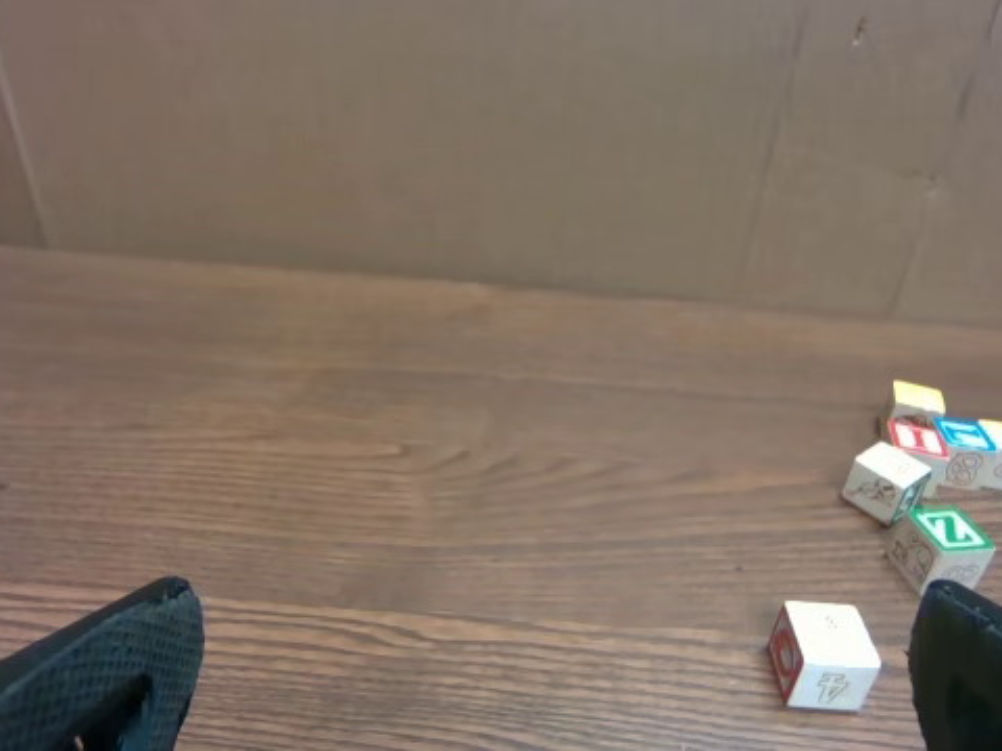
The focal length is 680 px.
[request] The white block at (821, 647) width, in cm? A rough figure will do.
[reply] Roughly 4 centimetres.
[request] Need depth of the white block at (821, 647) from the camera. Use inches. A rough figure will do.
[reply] That's 10 inches.
